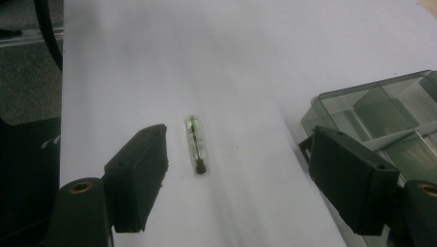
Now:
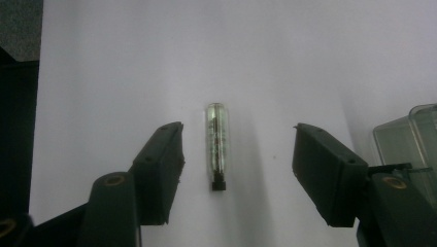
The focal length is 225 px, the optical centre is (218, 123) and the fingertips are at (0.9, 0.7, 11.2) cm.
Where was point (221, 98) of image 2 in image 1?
[194, 113]
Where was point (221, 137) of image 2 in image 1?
[198, 138]
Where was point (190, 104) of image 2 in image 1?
[173, 120]
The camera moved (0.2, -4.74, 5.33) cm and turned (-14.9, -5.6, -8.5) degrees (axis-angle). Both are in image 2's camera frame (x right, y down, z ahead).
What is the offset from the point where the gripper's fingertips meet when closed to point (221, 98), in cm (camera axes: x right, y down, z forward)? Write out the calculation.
Same point in image 1: (194, 113)
Lens distortion: small
With the camera's turn undone = (194, 113) rotated by (14.9, 5.6, 8.5) degrees = (222, 51)
Shift in y = 51 - 98 = -47 px
Pixels from centre = 51 - 123 = -72 px
Depth = (focal length * move down - pixels from centre * move ahead) / shift = (225 * (-4.74) - (-72) * 5.33) / (-47) = (-1066.5 - (-383.76)) / (-47) = -682.74 / (-47) = 14.5 cm
Right of the camera = (x - centre x) * depth / focal length = (221 - 218) * 14.5 / 225 = 0.2 cm
Down from the camera = (y - centre y) * depth / focal length = (98 - 123) * 14.5 / 225 = -1.6 cm
Offset = (right, down, depth) - fingertips = (0.2, -1.6, 14.5) - (0.9, 0.7, 11.2) = (-0.7, -2.3, 3.3) cm
Between the fingers? no
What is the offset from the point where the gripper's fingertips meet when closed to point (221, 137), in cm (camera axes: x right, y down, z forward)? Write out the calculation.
Same point in image 1: (198, 138)
Lens distortion: small
With the camera's turn undone = (198, 138) rotated by (14.9, 5.6, 8.5) degrees = (222, 78)
Shift in y = 78 - 137 = -59 px
Pixels from centre = 78 - 123 = -45 px
Depth = (focal length * move down - pixels from centre * move ahead) / shift = (225 * (-4.74) - (-45) * 5.33) / (-59) = (-1066.5 - (-239.85)) / (-59) = -826.65 / (-59) = 14.0 cm
Right of the camera = (x - centre x) * depth / focal length = (221 - 218) * 14.0 / 225 = 0.2 cm
Down from the camera = (y - centre y) * depth / focal length = (137 - 123) * 14.0 / 225 = 0.9 cm
Offset = (right, down, depth) - fingertips = (0.2, 0.9, 14.0) - (0.9, 0.7, 11.2) = (-0.7, 0.2, 2.8) cm
Between the fingers? no
